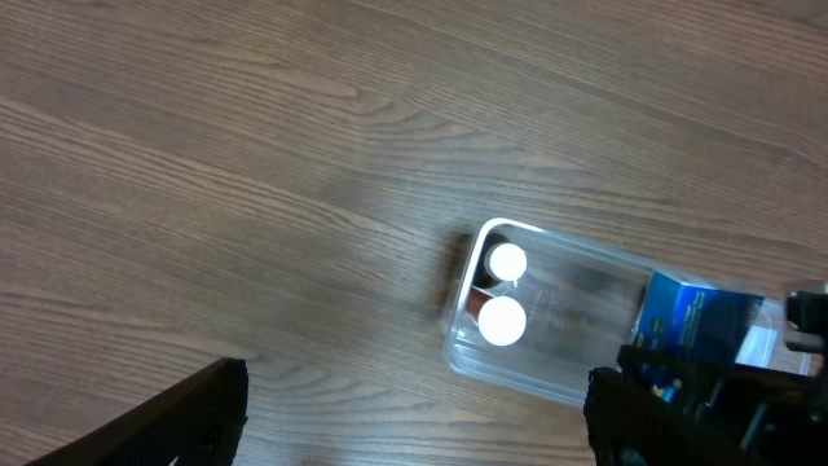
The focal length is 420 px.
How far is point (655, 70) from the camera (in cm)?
46.9
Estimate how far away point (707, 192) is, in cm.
47.1
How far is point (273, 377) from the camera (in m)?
0.413
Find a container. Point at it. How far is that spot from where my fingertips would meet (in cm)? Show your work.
Where the fingertips would meet: at (412, 383), depth ~ 9.5 cm
Container: at (578, 290), depth ~ 45.0 cm
Forward = object depth - fingertip depth = 45.0 - 9.5 = 35.5 cm
Right of the fingertips ~ 17.5 cm
Down from the fingertips ~ 2.6 cm
Straight-line distance = sqrt(forward**2 + right**2 + down**2) = sqrt(35.5**2 + 17.5**2 + 2.6**2) = 39.7 cm
